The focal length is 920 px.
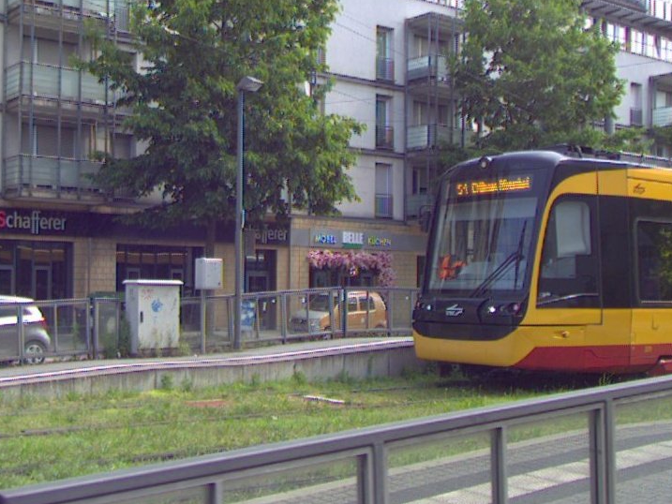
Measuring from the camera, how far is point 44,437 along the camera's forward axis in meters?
7.95

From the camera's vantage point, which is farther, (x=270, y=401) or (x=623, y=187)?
(x=623, y=187)

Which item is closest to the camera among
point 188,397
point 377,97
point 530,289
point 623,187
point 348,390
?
point 188,397

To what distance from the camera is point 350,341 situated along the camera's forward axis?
597 inches

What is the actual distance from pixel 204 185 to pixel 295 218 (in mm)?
11978

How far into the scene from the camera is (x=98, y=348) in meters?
14.4

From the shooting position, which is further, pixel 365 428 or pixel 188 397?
pixel 188 397

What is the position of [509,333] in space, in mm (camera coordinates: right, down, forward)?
(2360, 1103, 13705)

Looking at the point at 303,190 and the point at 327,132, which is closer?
the point at 327,132

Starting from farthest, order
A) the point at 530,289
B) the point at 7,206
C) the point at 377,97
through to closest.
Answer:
the point at 377,97 → the point at 7,206 → the point at 530,289

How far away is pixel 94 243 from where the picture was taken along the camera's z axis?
30.3m

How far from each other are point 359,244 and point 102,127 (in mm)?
12470

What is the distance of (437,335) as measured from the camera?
14559 mm

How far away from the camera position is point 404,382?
45.1 ft

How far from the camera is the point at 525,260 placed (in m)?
14.2

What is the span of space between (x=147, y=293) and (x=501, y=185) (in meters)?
5.69

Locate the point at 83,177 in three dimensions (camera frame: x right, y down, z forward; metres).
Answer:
(-7.97, -2.32, 28.58)

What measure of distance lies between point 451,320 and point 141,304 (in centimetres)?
479

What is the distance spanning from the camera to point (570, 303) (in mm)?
14168

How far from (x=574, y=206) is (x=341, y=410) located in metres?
5.63

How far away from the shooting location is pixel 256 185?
25.3 meters

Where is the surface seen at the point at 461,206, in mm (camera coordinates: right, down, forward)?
(1911, -682, 15352)

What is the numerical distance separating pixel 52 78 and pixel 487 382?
747 inches
